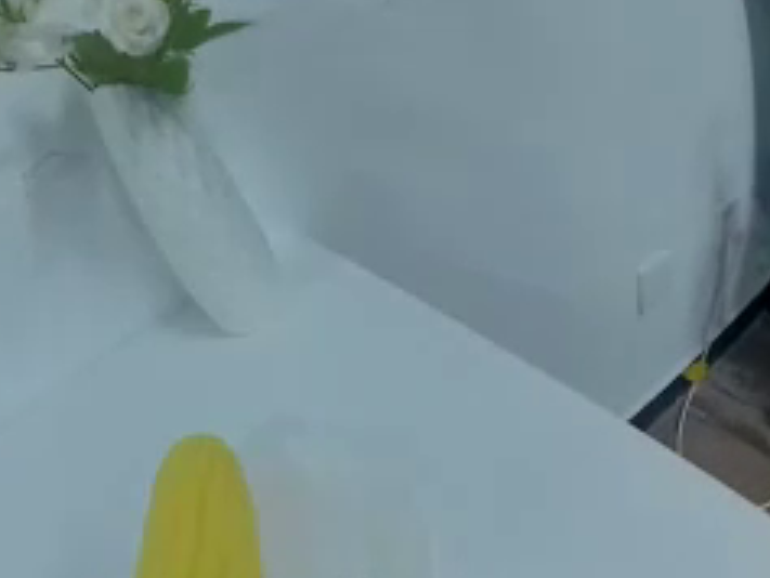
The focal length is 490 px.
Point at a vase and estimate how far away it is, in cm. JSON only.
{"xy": [183, 225], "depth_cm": 34.9}
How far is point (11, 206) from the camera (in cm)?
41.2
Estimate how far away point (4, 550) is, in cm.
31.2
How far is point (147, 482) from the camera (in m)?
0.308
